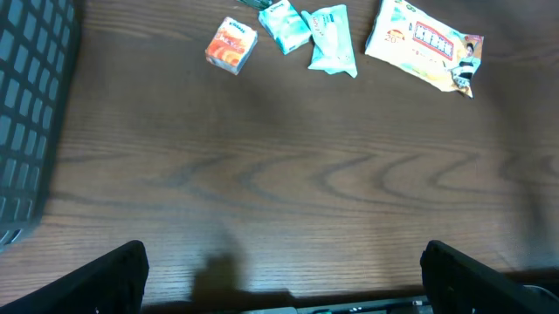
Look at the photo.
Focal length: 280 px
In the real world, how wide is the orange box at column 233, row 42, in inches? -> roughly 2.3 in
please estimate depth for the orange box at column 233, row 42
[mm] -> roughly 416 mm
